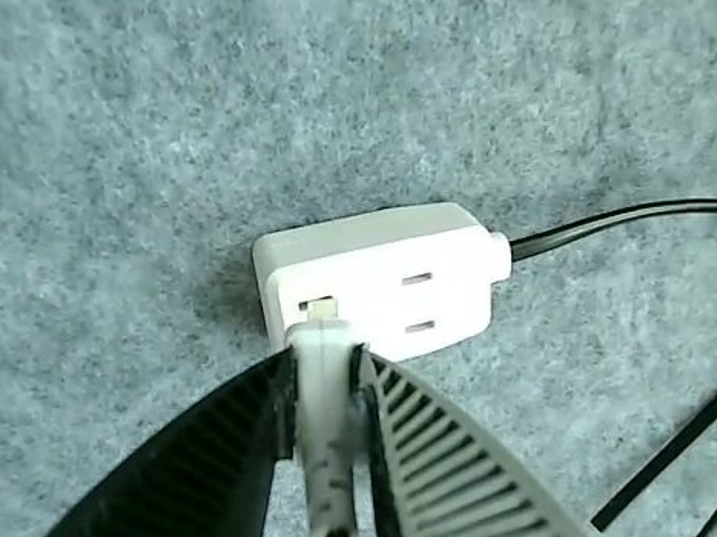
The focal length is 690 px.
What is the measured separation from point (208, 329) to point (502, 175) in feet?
0.251

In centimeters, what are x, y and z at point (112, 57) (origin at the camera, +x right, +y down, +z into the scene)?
(-4.5, -3.8, 12.6)

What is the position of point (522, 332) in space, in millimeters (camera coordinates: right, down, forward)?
(44, 17, 186)

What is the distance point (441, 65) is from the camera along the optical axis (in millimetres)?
145

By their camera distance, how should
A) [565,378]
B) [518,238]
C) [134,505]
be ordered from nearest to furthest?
[134,505], [518,238], [565,378]

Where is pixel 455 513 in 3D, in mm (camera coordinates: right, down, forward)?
(12, 32, 90)

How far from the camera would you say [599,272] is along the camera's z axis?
0.184 metres

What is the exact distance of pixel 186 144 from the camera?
0.137 m

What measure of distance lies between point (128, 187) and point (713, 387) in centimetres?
18.5

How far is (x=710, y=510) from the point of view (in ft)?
0.826

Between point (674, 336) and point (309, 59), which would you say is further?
point (674, 336)

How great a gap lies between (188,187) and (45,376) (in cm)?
5.3

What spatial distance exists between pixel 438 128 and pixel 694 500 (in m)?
0.178

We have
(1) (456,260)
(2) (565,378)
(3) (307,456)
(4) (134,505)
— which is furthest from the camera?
(2) (565,378)

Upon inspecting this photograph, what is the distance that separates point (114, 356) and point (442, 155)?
86 millimetres

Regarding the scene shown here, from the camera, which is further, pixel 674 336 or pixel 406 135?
pixel 674 336

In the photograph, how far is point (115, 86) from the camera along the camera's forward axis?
12.8cm

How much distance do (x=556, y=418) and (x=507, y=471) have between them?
0.115 meters

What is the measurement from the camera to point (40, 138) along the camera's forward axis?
0.128 metres

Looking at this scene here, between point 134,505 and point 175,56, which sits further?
point 175,56

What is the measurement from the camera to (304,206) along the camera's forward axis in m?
0.151

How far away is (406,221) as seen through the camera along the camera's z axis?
0.496 feet

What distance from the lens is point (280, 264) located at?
13.9cm
